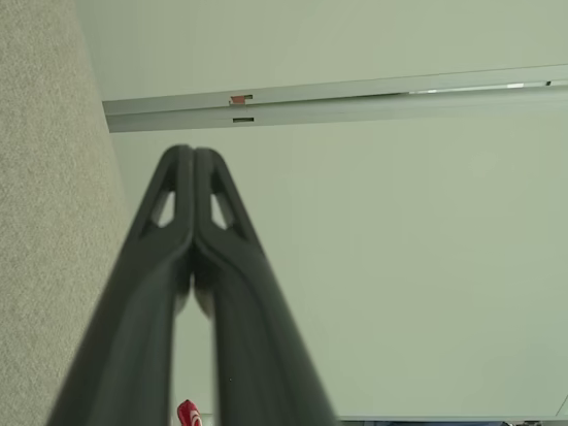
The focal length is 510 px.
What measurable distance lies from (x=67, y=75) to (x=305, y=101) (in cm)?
52.9

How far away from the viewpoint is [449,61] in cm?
77.6

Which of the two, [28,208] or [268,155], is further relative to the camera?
[268,155]

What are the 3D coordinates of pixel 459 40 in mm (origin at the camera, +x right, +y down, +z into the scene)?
(246, -245, 753)

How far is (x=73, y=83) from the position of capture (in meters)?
0.341

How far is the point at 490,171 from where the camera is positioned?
0.925 m

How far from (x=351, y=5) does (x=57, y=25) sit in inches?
19.02

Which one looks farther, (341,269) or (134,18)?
(341,269)

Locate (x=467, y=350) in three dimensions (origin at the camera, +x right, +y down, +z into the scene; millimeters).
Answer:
(389, 293, 1253)

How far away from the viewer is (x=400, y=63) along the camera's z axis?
77.1 centimetres

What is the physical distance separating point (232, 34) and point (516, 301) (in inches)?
31.99

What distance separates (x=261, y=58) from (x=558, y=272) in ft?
2.413

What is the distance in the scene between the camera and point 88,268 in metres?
0.351

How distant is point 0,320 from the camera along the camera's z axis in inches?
9.12

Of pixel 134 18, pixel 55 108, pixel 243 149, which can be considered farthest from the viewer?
pixel 243 149

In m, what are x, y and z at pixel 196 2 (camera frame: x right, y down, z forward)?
(-0.116, -0.289, 0.665)

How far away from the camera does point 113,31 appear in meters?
0.682

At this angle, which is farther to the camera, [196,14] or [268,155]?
[268,155]

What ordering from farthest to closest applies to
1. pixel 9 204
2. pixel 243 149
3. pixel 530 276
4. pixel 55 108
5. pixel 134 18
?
pixel 530 276 > pixel 243 149 > pixel 134 18 > pixel 55 108 > pixel 9 204

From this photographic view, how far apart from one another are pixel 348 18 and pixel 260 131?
0.230m

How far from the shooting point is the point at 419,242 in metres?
1.028

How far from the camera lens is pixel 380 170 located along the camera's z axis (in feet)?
2.988

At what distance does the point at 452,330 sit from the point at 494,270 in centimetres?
18.7
